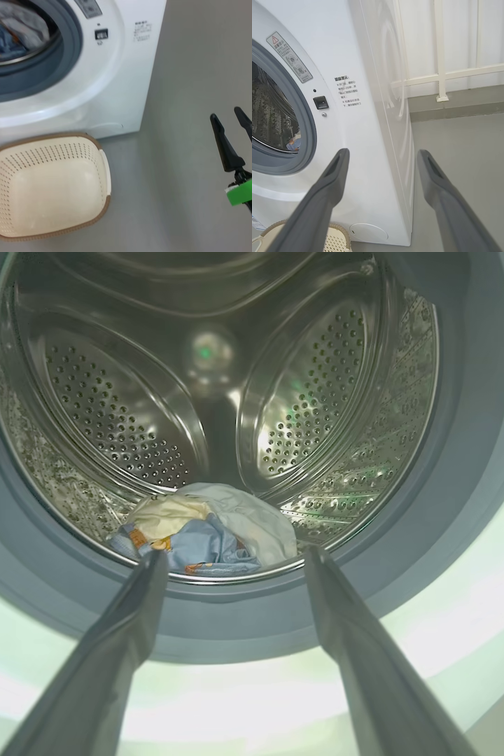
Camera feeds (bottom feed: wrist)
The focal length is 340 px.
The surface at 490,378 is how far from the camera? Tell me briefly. The depth is 16.6 centimetres.
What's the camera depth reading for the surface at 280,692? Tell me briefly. It's about 28.9 centimetres away.
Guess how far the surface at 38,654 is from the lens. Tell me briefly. Looks like 21.5 centimetres.
